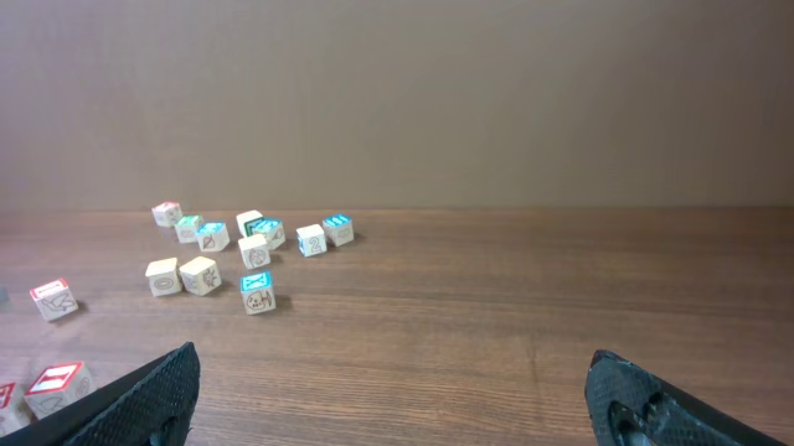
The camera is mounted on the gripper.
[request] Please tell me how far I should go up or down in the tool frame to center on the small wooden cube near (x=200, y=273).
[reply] Down 167 millimeters
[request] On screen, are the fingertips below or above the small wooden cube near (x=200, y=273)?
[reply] Below
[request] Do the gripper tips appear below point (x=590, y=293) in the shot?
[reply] Yes
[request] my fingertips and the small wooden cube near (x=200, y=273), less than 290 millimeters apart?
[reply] No
